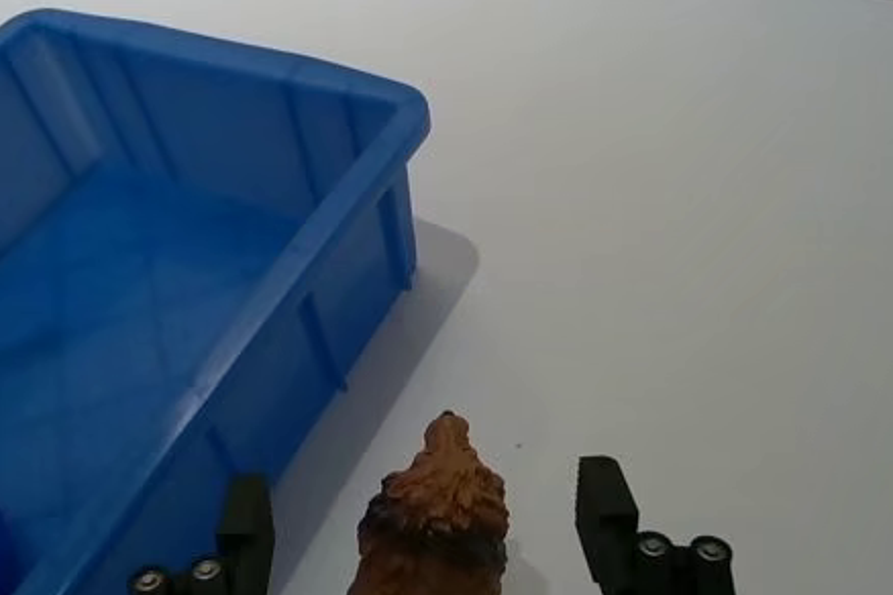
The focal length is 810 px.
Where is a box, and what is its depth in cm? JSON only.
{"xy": [223, 66], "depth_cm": 27.0}
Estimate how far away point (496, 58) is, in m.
0.37
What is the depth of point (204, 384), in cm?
18.5
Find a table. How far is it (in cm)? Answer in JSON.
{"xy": [771, 210], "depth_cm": 29.3}
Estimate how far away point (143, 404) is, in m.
0.27
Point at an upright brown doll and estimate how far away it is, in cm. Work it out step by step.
Location: (423, 585)
Edge pixels: (356, 533), (504, 573)
Apparent size = sqrt((504 - 356)^2 + (573 - 533)^2) = 153 px
Real size ≈ 3.2 cm
Depth = focal length * real size / apparent size = 810 * 3.2 / 153 = 16.9 cm
